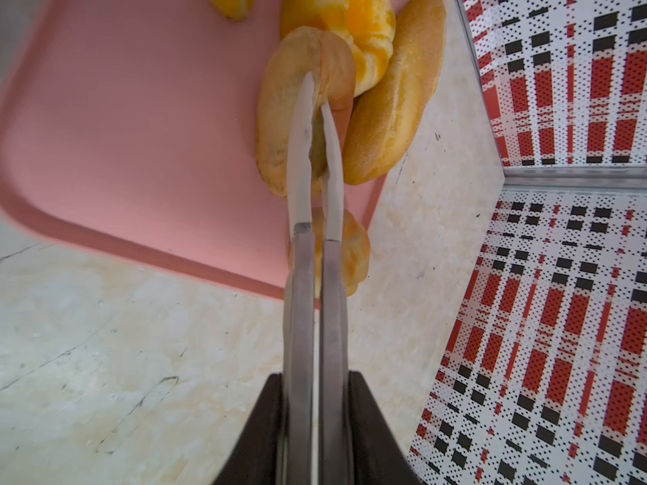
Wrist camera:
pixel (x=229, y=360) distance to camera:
8.8 in
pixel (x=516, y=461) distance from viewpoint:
19.0 in
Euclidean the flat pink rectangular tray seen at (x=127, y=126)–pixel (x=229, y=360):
6.9 in
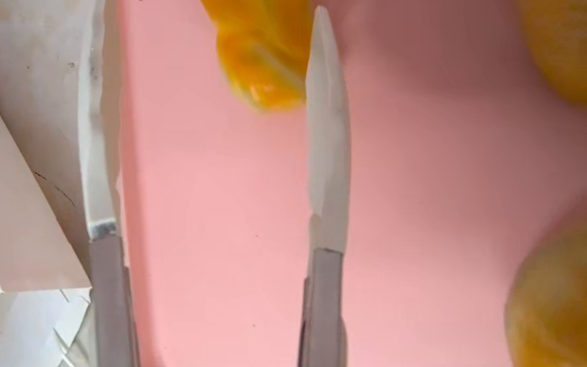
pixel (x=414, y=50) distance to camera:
7.4 in
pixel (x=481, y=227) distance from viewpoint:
7.0 in
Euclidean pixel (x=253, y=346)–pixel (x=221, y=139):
3.8 in
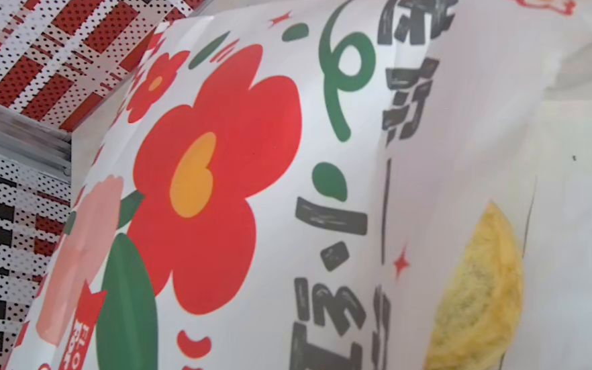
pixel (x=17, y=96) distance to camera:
23.0 in
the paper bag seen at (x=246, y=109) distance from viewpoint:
6.7 in
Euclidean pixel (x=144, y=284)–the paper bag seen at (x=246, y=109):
2.7 in
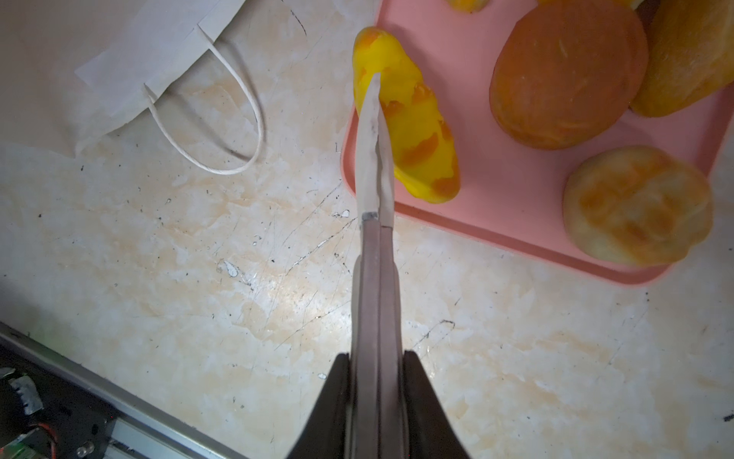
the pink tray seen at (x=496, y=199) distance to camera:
8.4 in
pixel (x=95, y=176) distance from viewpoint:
9.7 in
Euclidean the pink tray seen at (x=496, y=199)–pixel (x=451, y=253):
2.1 in
